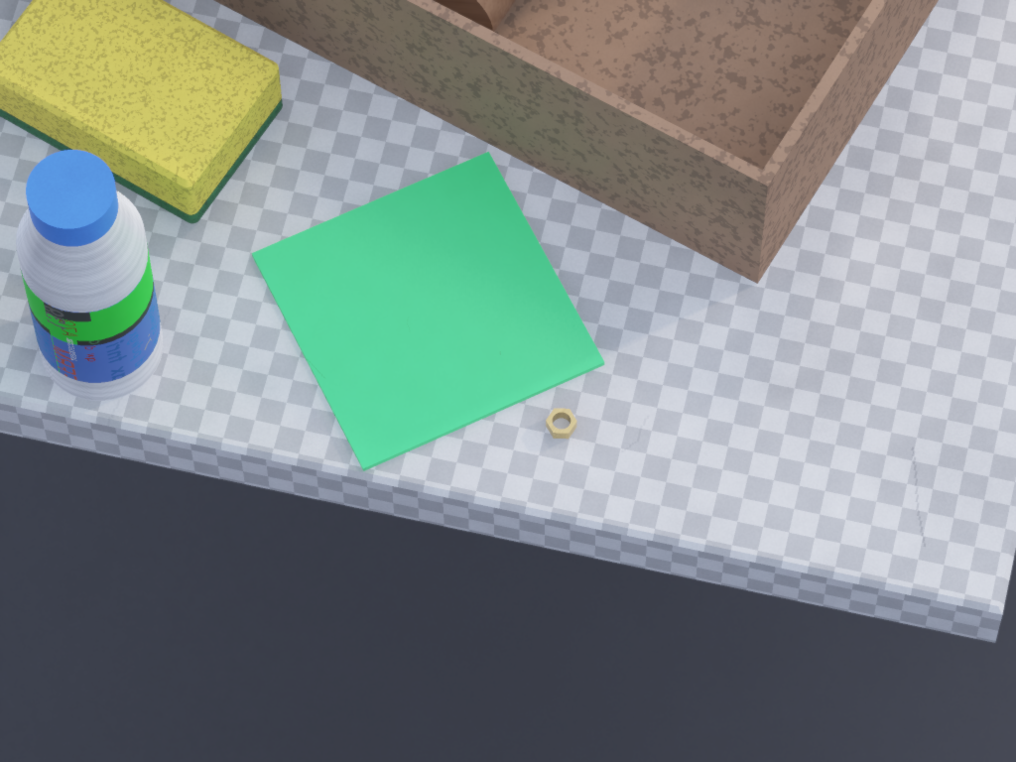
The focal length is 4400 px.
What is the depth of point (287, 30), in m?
1.629
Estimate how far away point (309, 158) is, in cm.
161.4
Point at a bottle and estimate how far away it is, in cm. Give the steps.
Location: (88, 279)
Edge pixels: (25, 287), (150, 262)
Apparent span = sqrt((150 - 25)^2 + (287 - 262)^2) = 127 px
True span: about 4.4 cm
Depth = focal length * true span / apparent span = 4400 * 4.4 / 127 = 152.4 cm
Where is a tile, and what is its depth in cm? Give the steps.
Location: (427, 311)
Edge pixels: (307, 362), (546, 256)
Apparent span = sqrt((546 - 307)^2 + (362 - 256)^2) = 261 px
True span: about 9.5 cm
Depth = focal length * true span / apparent span = 4400 * 9.5 / 261 = 160.2 cm
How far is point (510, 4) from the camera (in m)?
1.614
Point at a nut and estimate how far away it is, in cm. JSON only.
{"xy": [561, 415], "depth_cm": 156.5}
